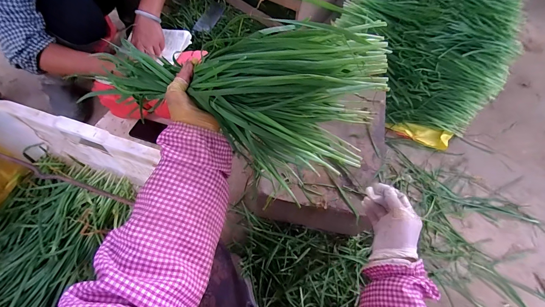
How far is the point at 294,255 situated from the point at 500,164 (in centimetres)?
77.3

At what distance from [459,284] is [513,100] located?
788 mm

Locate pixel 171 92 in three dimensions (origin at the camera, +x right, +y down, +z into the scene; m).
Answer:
(-0.138, -0.083, 0.364)

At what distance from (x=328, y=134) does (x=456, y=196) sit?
0.701 m

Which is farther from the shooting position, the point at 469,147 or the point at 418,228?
the point at 469,147

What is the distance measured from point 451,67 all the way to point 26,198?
1.252 meters

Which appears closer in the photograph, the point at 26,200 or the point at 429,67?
the point at 26,200

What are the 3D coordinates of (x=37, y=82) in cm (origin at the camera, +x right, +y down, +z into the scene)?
(-90.4, -27.4, 102.4)

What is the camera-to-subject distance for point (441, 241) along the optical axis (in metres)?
0.786

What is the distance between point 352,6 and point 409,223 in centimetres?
91.0

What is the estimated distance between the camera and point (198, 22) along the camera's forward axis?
1.121 m

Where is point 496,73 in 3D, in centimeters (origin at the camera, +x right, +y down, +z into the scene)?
(75.0, -26.6, 89.0)

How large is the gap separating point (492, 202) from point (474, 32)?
0.570 metres

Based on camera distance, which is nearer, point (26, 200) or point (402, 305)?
point (402, 305)

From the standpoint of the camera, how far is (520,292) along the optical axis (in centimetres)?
73.1

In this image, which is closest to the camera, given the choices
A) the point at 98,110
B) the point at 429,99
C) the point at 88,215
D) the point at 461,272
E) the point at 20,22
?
the point at 88,215

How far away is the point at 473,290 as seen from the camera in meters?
0.725

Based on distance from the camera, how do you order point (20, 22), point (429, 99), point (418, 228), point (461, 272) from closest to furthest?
point (418, 228), point (20, 22), point (461, 272), point (429, 99)

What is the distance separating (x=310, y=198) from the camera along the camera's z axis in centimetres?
62.1

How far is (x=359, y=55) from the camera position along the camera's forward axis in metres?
0.295

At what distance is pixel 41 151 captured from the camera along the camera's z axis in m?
0.643

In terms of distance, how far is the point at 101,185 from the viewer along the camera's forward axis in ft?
2.024

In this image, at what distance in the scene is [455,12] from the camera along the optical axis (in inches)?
36.40
